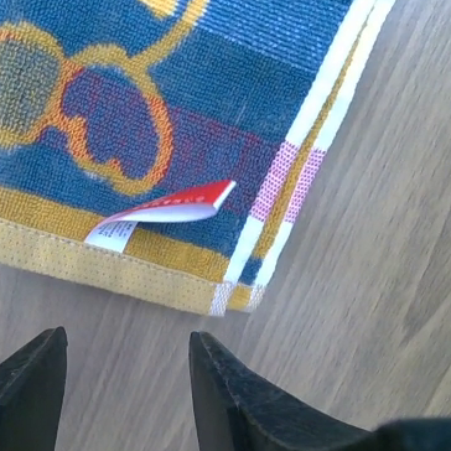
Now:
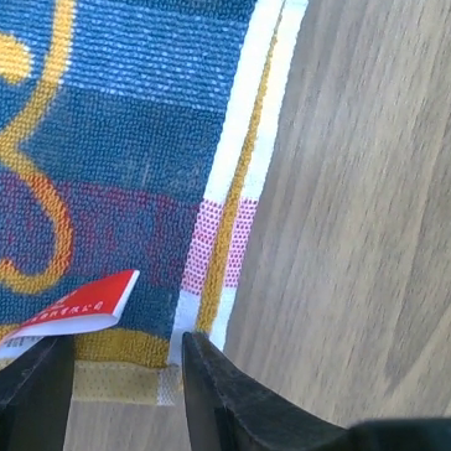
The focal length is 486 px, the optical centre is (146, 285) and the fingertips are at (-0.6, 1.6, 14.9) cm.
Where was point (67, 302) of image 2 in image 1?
[167, 198]
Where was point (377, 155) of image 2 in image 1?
[430, 127]
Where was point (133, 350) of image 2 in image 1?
[197, 264]
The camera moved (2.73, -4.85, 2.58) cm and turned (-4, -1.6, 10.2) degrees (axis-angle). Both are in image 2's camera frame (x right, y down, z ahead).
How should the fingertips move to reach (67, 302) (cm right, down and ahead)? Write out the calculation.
In image 1: (167, 198)
Lens distortion: small
With the camera's turn undone = (167, 198) rotated by (4, 1.6, -10.2) degrees = (162, 159)
Parallax in y = 159 - 302 = -143 px
Pixels from centre = 159 - 285 = -126 px
Depth = (focal length * move down - pixels from centre * move ahead) / parallax = (486 * (-4.85) - (-126) * 2.58) / (-143) = (-2357.1 - (-325.08)) / (-143) = -2032.02 / (-143) = 14.2 cm
Right of the camera = (x - centre x) * depth / focal length = (67 - 146) * 14.2 / 486 = -2.3 cm
Down from the camera = (y - centre y) * depth / focal length = (302 - 285) * 14.2 / 486 = 0.5 cm
From the fingertips = (right, down, depth) - fingertips = (-2.3, 0.5, 14.2) - (-0.6, 1.6, 14.9) = (-1.7, -1.1, -0.7) cm
Would the fingertips close on that exact spot? maybe
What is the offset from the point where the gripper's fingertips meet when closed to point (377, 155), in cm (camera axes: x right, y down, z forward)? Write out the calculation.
In image 1: (430, 127)
Lens distortion: small
With the camera's turn undone = (430, 127) rotated by (4, 1.6, -10.2) degrees = (420, 34)
Parallax in y = 34 - 155 = -121 px
Pixels from centre = 34 - 285 = -251 px
Depth = (focal length * move down - pixels from centre * move ahead) / parallax = (486 * (-4.85) - (-251) * 2.58) / (-121) = (-2357.1 - (-647.58)) / (-121) = -1709.52 / (-121) = 14.1 cm
Right of the camera = (x - centre x) * depth / focal length = (377 - 146) * 14.1 / 486 = 6.7 cm
Down from the camera = (y - centre y) * depth / focal length = (155 - 285) * 14.1 / 486 = -3.8 cm
From the fingertips = (right, down, depth) - fingertips = (6.7, -3.8, 14.1) - (-0.6, 1.6, 14.9) = (7.3, -5.4, -0.8) cm
Would the fingertips close on that exact spot? no
